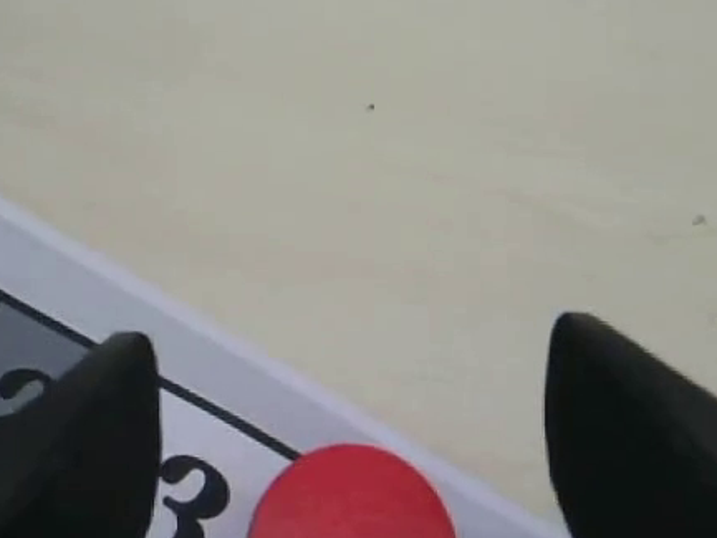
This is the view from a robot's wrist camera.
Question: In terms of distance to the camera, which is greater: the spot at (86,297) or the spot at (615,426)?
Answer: the spot at (86,297)

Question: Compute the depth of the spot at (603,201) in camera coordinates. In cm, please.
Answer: 22.7 cm

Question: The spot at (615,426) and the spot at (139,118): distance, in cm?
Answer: 17.4 cm

